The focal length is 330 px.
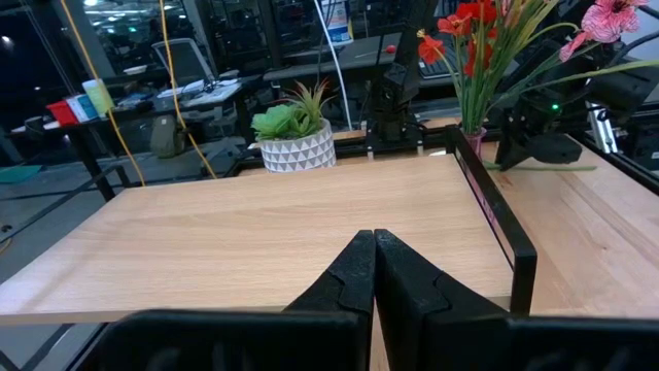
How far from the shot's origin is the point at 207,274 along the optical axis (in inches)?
9.93

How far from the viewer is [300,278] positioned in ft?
0.762

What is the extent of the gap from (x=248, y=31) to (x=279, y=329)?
3.532 m

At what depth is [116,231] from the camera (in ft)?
1.091

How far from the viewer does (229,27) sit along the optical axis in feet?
10.159

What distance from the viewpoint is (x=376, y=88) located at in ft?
2.284

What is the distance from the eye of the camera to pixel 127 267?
277 millimetres

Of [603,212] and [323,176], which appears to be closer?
[323,176]

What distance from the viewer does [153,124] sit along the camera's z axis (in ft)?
10.453

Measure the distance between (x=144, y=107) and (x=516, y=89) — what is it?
2090 millimetres

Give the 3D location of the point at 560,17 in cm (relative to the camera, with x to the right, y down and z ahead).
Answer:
(33.4, -25.2, 48.3)

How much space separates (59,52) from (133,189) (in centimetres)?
384.7

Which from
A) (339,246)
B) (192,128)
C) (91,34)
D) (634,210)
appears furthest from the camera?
(91,34)

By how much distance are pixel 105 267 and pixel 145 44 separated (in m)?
3.839

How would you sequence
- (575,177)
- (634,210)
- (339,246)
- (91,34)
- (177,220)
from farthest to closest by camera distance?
(91,34) > (575,177) > (634,210) > (177,220) > (339,246)

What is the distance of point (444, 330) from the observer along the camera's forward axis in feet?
0.165

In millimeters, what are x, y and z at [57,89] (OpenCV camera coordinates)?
(-2773, -1002, 3315)

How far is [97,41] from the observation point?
3320mm

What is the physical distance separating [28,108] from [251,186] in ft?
14.125

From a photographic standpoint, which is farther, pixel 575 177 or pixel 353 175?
pixel 575 177

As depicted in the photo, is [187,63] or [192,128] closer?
[187,63]

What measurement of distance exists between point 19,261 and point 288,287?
277.3cm

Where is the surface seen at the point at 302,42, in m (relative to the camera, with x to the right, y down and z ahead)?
(-0.107, -0.511, 1.162)
